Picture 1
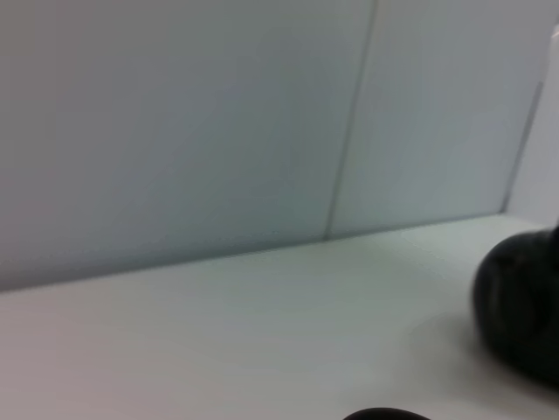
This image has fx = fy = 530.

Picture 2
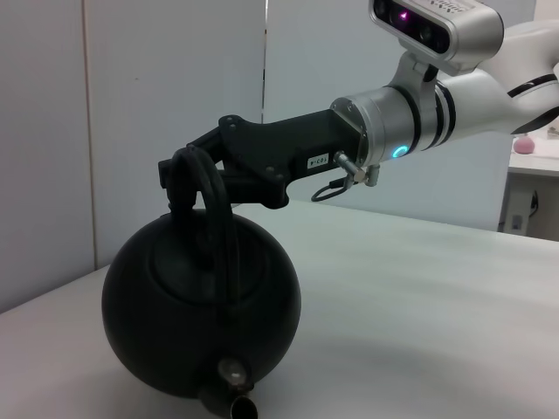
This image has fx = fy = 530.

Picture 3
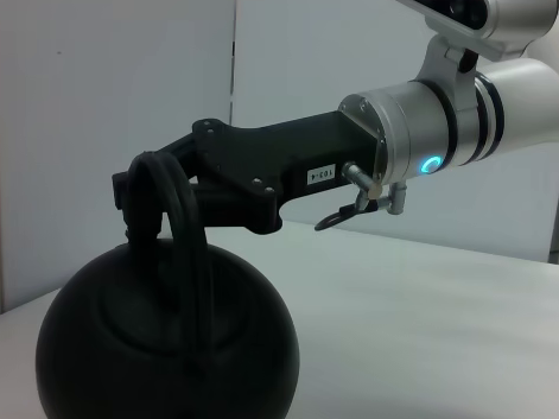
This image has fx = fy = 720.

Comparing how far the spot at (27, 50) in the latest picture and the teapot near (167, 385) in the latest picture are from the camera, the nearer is the teapot near (167, 385) in the latest picture.
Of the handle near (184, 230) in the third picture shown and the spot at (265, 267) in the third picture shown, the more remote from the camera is the spot at (265, 267) in the third picture shown.
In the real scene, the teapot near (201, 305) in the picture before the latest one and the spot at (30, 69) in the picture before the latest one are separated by 31 cm, point to point.
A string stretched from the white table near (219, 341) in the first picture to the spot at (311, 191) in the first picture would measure 23 cm.
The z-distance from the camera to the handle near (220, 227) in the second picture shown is 30 cm.
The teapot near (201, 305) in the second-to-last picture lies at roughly 31 cm from the camera.
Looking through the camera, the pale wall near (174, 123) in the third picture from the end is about 42 cm away.
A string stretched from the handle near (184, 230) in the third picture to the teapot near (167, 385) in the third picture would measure 7 cm.
